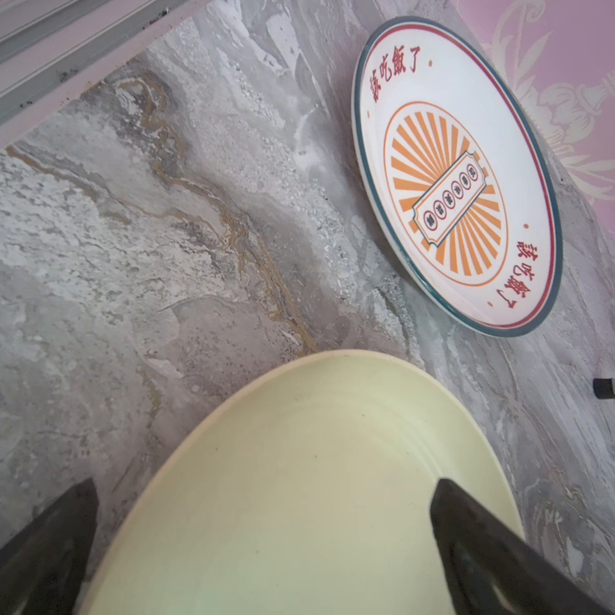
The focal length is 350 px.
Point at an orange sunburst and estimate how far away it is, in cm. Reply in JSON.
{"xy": [452, 176], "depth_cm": 24.0}
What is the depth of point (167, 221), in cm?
14.5
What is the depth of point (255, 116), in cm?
17.7
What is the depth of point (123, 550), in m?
0.097
